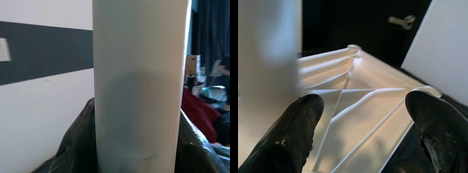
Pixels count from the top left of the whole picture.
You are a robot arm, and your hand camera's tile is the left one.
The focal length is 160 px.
> Give the 3D distance separating the tube at x=140, y=86 and the spot at x=98, y=158. Answer in a sentence.
It comes to 3.5 cm.
> Compute the depth of the tube at x=140, y=86 in camera coordinates. Tell me briefly.
Somewhere near 5.5 cm.
> what depth is the spot at x=98, y=158 at
Tell me briefly.
Approximately 6.5 cm.
> Work out how far the spot at x=148, y=61 is from the spot at x=99, y=116. Tell me briefly.
About 2.8 cm apart.
> Quick check: how far is the spot at x=108, y=85 from the spot at x=76, y=132? Tell me briefly.
About 2.4 cm.
> Can you tell how far the spot at x=99, y=116 is from the camera? Tell me briefly.
6.1 cm from the camera.
> Between the spot at x=187, y=15 and the spot at x=188, y=15, how far is it? Tell me briefly.
Estimated: 0.1 cm.
